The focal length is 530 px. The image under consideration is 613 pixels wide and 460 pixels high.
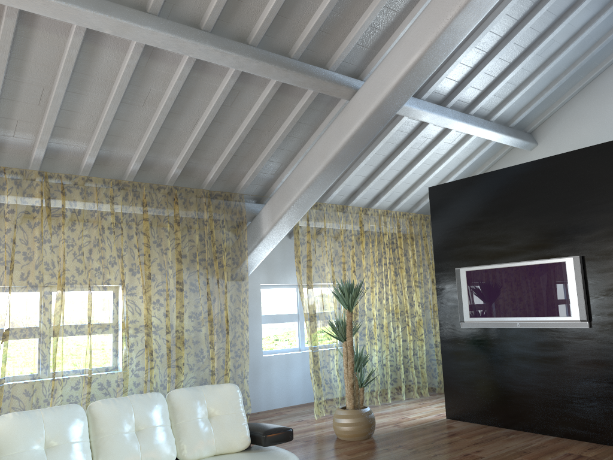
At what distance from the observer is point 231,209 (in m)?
11.5

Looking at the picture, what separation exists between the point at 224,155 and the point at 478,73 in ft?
9.21

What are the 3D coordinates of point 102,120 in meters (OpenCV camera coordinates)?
(-1.74, -0.93, 4.53)

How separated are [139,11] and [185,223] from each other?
7612 mm

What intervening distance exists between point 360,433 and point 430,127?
3.51m

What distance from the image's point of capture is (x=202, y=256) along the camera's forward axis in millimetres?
11127

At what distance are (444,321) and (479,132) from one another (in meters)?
2.24

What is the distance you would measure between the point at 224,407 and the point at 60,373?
680cm

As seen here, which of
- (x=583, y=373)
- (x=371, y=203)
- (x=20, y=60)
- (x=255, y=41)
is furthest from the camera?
(x=371, y=203)

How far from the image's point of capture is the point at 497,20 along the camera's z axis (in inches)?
198

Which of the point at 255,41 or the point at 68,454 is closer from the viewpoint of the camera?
the point at 68,454

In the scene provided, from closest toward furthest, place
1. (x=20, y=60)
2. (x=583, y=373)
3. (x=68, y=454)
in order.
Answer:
(x=68, y=454)
(x=20, y=60)
(x=583, y=373)

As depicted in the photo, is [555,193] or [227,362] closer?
[555,193]

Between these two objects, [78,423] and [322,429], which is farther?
[322,429]

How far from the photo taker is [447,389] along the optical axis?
585 cm

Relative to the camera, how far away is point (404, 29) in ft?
15.6

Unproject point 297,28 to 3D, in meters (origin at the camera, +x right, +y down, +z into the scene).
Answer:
(-0.07, -1.69, 4.44)

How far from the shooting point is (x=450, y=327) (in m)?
5.86

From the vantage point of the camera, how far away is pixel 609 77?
629 cm

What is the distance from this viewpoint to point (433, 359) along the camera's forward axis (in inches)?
567

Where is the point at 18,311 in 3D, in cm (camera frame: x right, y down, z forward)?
(-513, 145, 946)

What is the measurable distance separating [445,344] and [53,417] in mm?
4235

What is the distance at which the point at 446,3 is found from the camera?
415cm
